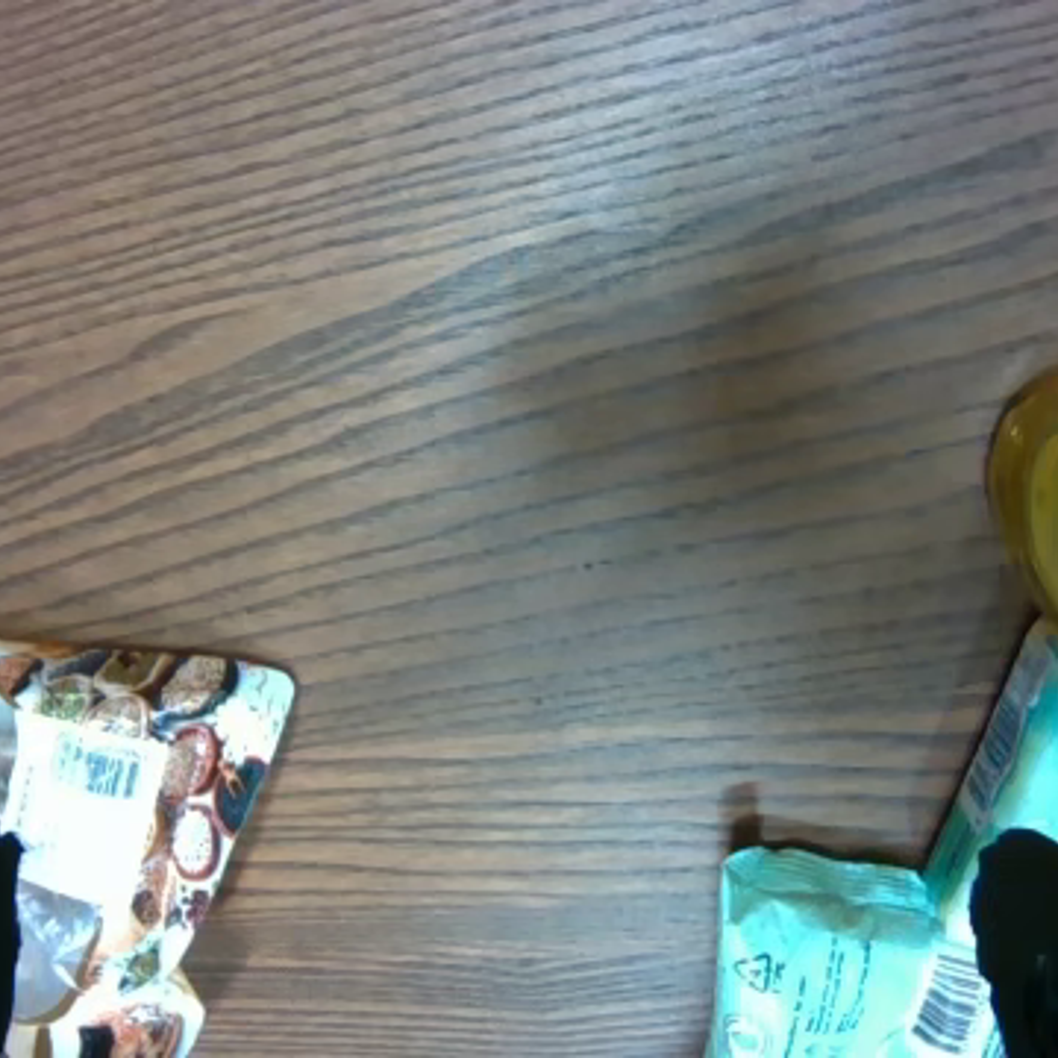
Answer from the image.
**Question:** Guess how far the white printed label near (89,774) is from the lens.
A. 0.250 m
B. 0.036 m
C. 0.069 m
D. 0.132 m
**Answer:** A. 0.250 m

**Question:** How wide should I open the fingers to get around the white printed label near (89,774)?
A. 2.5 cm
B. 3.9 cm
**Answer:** B. 3.9 cm

